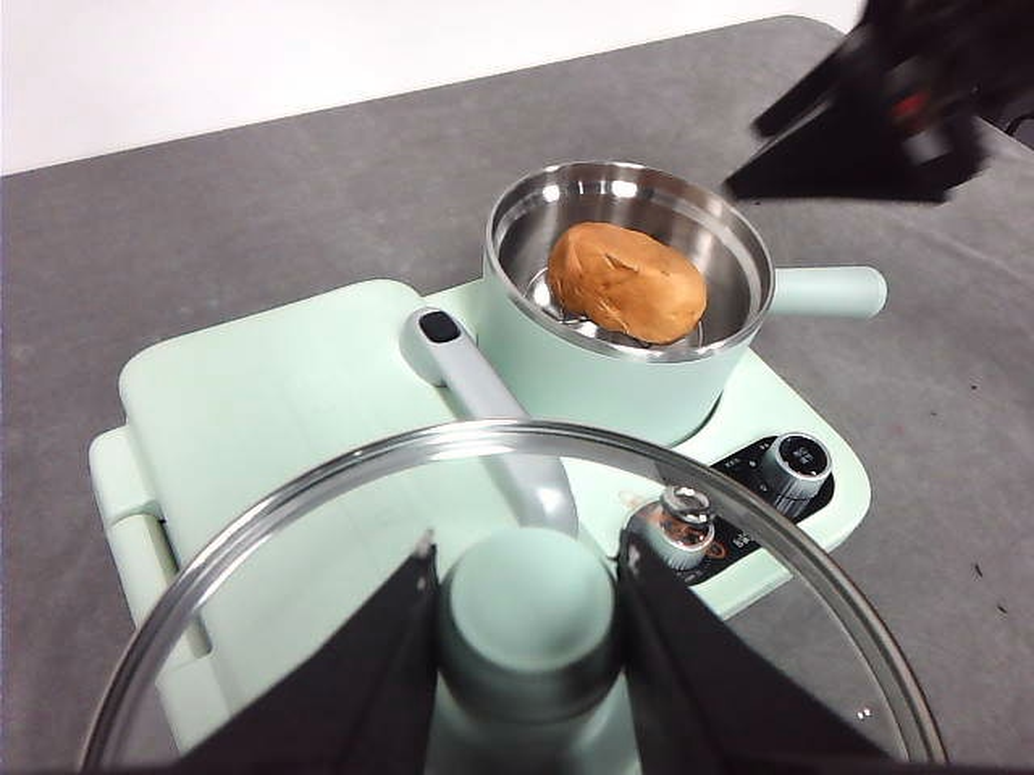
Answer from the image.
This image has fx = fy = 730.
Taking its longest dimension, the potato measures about 3.5 in.
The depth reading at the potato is 15.2 in.
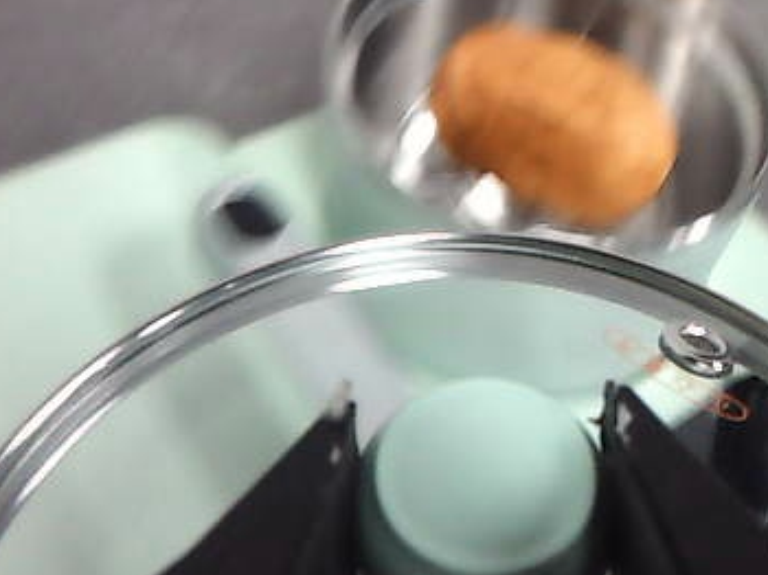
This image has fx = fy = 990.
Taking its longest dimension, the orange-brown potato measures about 3.5 in.
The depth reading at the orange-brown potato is 13.0 in.
